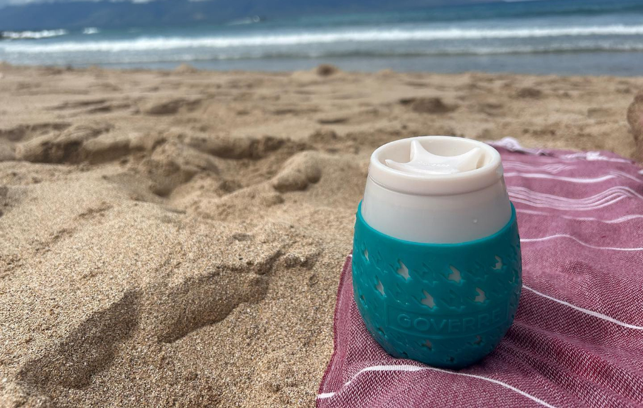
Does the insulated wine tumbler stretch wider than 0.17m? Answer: No
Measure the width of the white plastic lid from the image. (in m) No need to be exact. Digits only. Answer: 0.08
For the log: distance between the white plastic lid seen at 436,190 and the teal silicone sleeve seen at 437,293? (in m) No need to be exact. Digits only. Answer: 0.06
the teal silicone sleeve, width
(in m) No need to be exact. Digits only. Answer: 0.09
